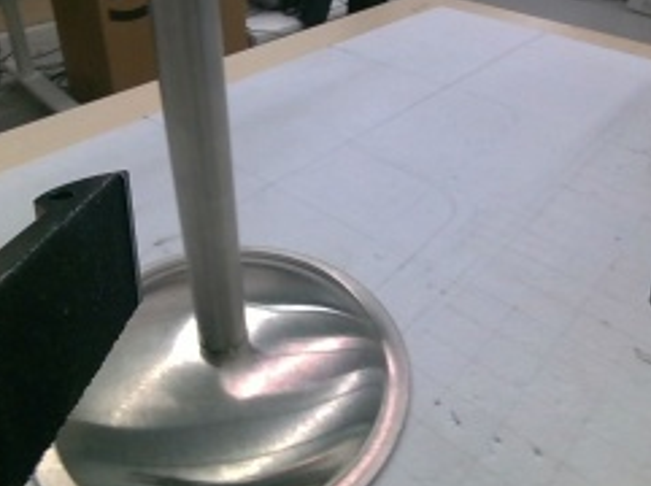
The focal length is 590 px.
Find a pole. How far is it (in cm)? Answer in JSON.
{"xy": [190, 117], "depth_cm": 17.4}
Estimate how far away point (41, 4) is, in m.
2.370
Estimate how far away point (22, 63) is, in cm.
186.3
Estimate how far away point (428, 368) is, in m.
0.242
